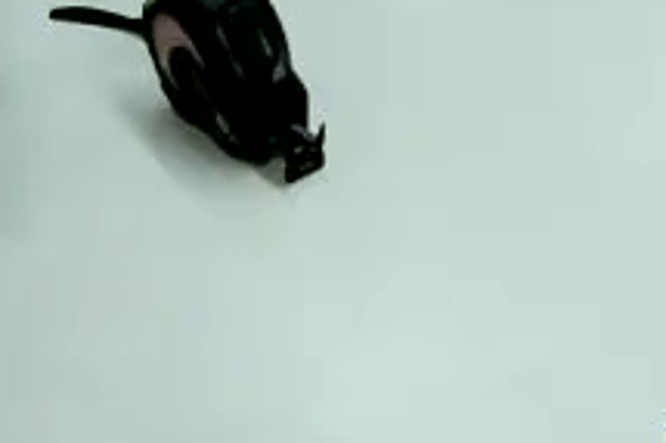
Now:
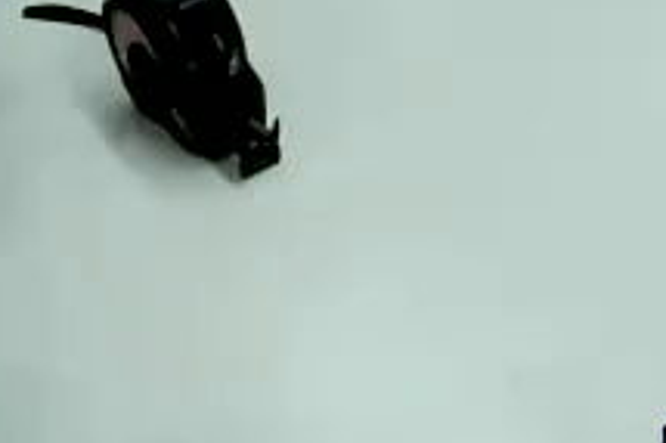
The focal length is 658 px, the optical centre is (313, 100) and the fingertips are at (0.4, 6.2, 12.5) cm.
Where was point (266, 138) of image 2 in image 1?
[311, 143]
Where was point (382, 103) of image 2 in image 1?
[421, 109]
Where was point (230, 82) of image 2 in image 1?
[275, 87]
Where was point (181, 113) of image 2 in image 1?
[225, 117]
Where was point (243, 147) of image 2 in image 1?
[287, 152]
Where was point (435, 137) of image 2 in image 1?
[474, 143]
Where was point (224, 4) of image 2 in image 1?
[269, 9]
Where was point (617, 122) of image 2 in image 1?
[648, 129]
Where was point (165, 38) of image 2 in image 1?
[212, 43]
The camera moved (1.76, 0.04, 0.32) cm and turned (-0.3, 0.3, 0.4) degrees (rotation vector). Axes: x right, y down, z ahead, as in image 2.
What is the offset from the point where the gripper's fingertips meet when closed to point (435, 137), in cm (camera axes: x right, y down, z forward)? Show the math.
Match in image 1: (474, 143)
Lens distortion: small
Without the rotation = (474, 143) rotated by (0.3, -0.3, -0.4) degrees = (471, 138)
Parallax in x = 471 − 435 = 36 px
Pixels from centre = 471 − 313 = 158 px
Depth = (focal length × move right − pixels from centre × move ahead) ÷ parallax = (658 × 1.76 − 158 × 0.32) ÷ 36 = (1158.08 − 50.56) ÷ 36 = 1107.52 ÷ 36 = 30.8 cm
Right of the camera = (x − centre x) × depth ÷ focal length = (435 − 313) × 30.8 ÷ 658 = 5.7 cm
Down from the camera = (y − centre y) × depth ÷ focal length = (137 − 100) × 30.8 ÷ 658 = 1.7 cm
Offset = (right, down, depth) − fingertips = (5.7, 1.7, 30.8) − (0.4, 6.2, 12.5) = (5.3, -4.5, 18.3) cm
Between the fingers? no
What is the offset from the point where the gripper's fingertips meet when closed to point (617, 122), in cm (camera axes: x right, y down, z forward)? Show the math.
Match in image 1: (648, 129)
Lens distortion: too large to triangulate
Estimated depth ≈ 30.0 cm
Right of the camera ≈ 15.0 cm
Down from the camera ≈ 1.1 cm
Offset = (right, down, depth) − fingertips = (15.0, 1.1, 30.0) − (0.4, 6.2, 12.5) = (14.6, -5.1, 17.5) cm
Between the fingers? no
